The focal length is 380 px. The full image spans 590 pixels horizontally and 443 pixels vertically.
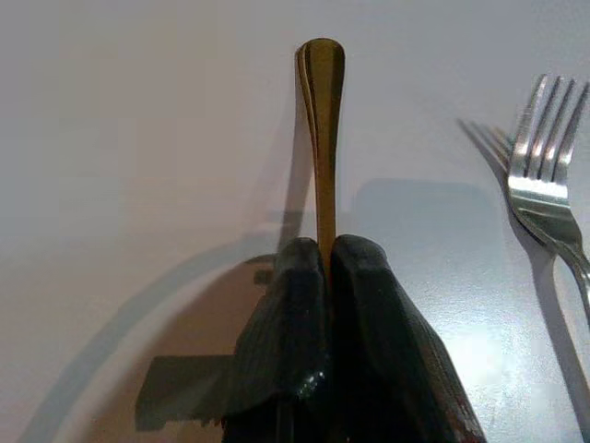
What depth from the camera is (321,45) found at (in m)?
0.14

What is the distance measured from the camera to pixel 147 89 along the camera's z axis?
0.12 m

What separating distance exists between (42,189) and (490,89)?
0.17 m

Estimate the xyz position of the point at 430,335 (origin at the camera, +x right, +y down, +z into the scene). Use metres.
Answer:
(0.024, 0.020, 0.067)

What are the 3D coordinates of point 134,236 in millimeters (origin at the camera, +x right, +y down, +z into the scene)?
(-46, 4, 103)

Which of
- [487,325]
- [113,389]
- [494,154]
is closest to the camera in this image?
[113,389]

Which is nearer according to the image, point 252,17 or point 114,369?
point 114,369

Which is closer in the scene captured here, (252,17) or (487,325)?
(487,325)

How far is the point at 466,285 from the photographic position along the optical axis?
11.7 cm

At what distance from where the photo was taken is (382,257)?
89mm

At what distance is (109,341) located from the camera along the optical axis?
9.3 cm

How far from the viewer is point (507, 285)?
120mm

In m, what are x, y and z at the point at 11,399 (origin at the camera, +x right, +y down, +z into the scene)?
(-0.064, 0.039, 0.083)

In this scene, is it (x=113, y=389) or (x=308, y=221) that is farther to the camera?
(x=308, y=221)

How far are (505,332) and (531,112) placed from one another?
3.19 inches

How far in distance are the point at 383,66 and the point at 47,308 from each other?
140mm

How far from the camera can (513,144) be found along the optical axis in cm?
13.9

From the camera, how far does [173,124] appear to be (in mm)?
121

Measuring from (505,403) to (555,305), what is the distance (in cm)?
3.8

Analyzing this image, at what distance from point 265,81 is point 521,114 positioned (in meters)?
0.11

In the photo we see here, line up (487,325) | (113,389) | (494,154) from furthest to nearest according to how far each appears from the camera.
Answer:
(494,154)
(487,325)
(113,389)

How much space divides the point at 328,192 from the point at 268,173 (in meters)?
0.02

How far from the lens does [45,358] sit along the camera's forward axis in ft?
0.29
